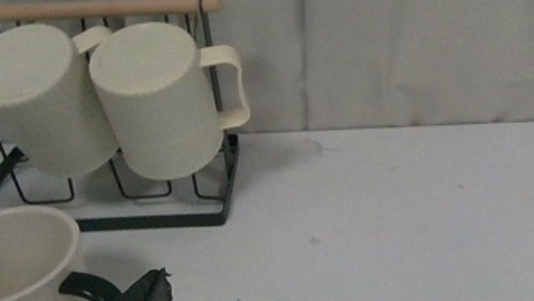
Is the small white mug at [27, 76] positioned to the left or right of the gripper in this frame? left
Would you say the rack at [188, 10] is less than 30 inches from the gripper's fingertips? yes
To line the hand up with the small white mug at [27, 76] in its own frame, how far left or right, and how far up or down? 8.9 inches left, 4.2 inches down
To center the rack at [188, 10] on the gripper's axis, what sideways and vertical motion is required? 5.2 inches left, 3.4 inches down
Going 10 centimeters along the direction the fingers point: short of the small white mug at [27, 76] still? yes
